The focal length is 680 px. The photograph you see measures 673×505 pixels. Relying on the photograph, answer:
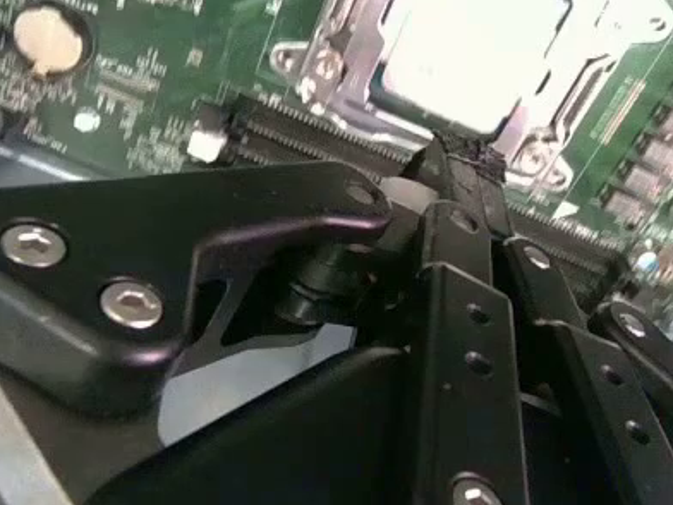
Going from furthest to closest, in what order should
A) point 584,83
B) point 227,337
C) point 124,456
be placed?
point 584,83 > point 227,337 > point 124,456

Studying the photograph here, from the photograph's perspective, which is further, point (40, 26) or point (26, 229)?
point (40, 26)

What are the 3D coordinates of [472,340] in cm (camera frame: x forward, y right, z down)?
(8.6, 1.7, 1.1)

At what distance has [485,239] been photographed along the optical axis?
118mm

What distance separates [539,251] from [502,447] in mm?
64

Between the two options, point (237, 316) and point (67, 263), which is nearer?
point (67, 263)

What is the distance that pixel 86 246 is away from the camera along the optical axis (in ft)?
0.251

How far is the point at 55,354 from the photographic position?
0.225 ft

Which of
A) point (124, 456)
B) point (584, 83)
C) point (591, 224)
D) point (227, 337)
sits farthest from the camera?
point (591, 224)

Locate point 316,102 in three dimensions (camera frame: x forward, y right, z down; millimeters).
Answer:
(209, -6, -46)

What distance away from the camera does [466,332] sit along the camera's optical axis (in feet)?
0.284

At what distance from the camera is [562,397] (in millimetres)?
90

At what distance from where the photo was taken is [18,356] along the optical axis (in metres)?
0.071

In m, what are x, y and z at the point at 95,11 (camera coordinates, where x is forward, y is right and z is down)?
(0.206, -0.071, -0.072)

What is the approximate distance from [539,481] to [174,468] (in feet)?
0.135

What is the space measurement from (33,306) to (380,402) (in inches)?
1.49

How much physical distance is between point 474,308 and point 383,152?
0.432 ft

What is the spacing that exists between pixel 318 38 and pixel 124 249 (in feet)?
0.440

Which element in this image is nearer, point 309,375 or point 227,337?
point 309,375

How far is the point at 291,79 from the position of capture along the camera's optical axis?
208mm

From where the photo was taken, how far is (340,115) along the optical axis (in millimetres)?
211

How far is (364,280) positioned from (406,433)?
0.138ft

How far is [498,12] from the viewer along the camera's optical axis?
18.2 cm
